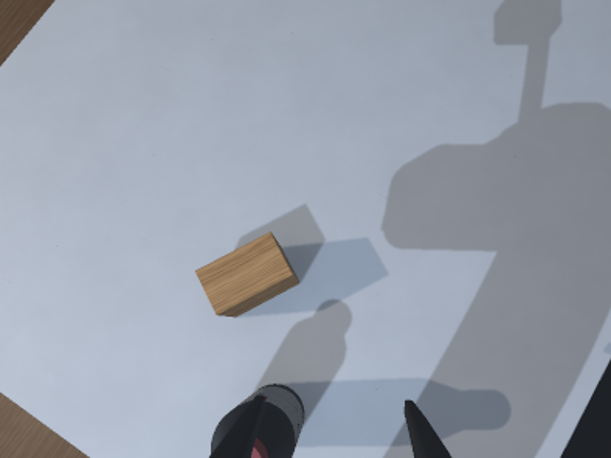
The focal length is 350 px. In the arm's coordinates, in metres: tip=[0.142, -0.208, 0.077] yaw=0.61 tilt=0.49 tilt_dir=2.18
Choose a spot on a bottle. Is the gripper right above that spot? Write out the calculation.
Bottle: at (270, 435)
Spot straight below the gripper: (335, 364)
Offset right in the picture ≈ -0.037 m
Offset up in the picture ≈ -0.032 m
Picture right, in the arm's axes = (cos(yaw), sin(yaw)) = (cos(0.61), sin(0.61)) = (0.820, 0.573)
Picture up, in the arm's axes = (-sin(yaw), cos(yaw)) = (-0.573, 0.820)
Move = offset right × picture right + offset up × picture up = -0.037 × (0.820, 0.573) + (-0.032) × (-0.573, 0.820) = (-0.012, -0.047) m
Goal = tip + move = (0.142, -0.208) + (-0.012, -0.047) = (0.130, -0.255) m
Distance to move = √((-0.012)² + (-0.047)²) = 0.049 m
Lined up (within 0.02 m)? 0.049 ≥ 0.02, so no
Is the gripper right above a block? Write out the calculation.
Block: at (247, 277)
Spot straight below the gripper: (335, 364)
Offset right in the picture ≈ -0.069 m
Offset up in the picture ≈ 0.068 m
Picture right, in the arm's axes = (cos(yaw), sin(yaw)) = (cos(0.61), sin(0.61)) = (0.820, 0.573)
Picture up, in the arm's axes = (-sin(yaw), cos(yaw)) = (-0.573, 0.820)
Move = offset right × picture right + offset up × picture up = -0.069 × (0.820, 0.573) + 0.068 × (-0.573, 0.820) = (-0.096, 0.016) m
Goal = tip + move = (0.142, -0.208) + (-0.096, 0.016) = (0.046, -0.192) m
Distance to move = √((-0.096)² + 0.016²) = 0.097 m
Lined up (within 0.02 m)? 0.097 ≥ 0.02, so no
